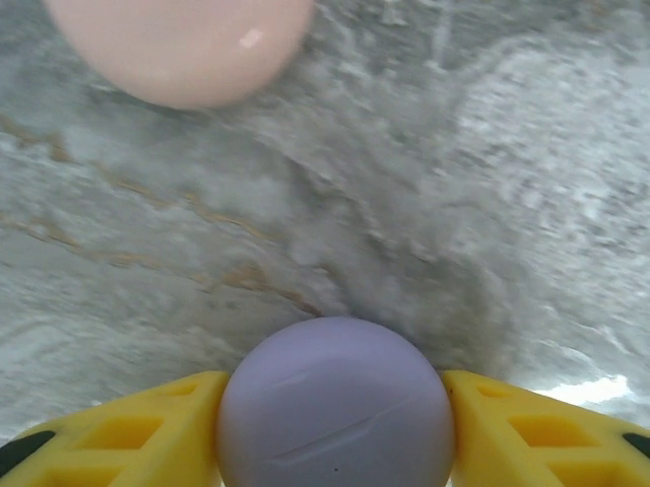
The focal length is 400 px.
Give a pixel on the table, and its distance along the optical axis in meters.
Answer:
[458,203], 0.087 meters

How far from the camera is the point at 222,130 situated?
0.285 feet

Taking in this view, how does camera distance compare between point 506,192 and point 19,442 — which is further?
point 506,192

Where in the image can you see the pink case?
[178,46]

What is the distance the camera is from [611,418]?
2.64 inches

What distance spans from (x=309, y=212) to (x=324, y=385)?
37 millimetres

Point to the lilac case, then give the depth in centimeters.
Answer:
[335, 410], 7.2 centimeters

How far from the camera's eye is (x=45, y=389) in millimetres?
99

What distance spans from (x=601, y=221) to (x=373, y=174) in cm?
5.1

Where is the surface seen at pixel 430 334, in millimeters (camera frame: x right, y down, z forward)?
(23, 21, 92)

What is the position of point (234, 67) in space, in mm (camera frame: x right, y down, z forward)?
(-17, -31, 70)

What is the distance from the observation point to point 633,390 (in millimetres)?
91

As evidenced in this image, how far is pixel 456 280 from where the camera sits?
0.089m

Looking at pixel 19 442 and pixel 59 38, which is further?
pixel 59 38

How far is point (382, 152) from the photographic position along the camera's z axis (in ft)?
0.282

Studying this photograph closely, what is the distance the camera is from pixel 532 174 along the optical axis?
0.085 m

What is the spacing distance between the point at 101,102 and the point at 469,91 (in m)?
0.080

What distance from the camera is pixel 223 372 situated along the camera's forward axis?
0.088m

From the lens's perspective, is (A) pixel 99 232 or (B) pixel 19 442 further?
(A) pixel 99 232

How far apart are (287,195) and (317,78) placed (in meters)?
0.026
